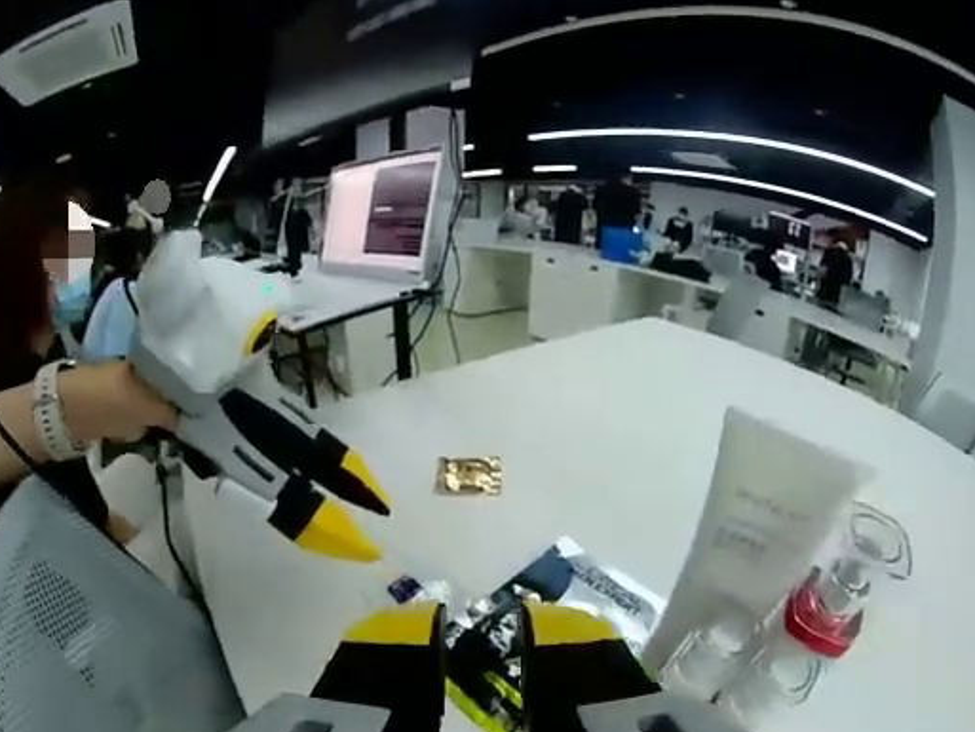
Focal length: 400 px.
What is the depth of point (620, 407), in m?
0.56
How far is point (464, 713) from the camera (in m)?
0.20
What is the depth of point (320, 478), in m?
0.23
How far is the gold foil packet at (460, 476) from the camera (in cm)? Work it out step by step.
True size ~ 6.4 cm
Endpoints: (438, 476), (500, 476)
Size in the image = 500 - 438 = 62 px
Depth = focal length * true size / size in the image = 400 * 6.4 / 62 = 41.3 cm
